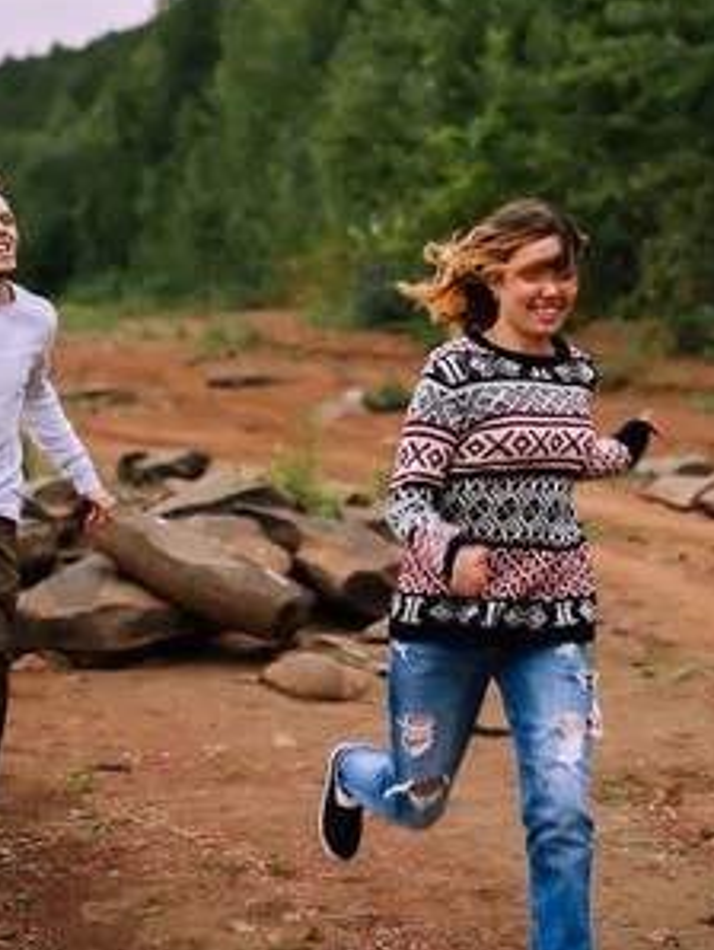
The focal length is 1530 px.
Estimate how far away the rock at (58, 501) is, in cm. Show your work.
Endpoints: (22, 501), (84, 501)
Real span ≈ 36.5 cm
Apparent span = 84 − 22 = 62 px
Depth = focal length × real span / apparent span = 1530 × 36.5 / 62 = 900.7 cm
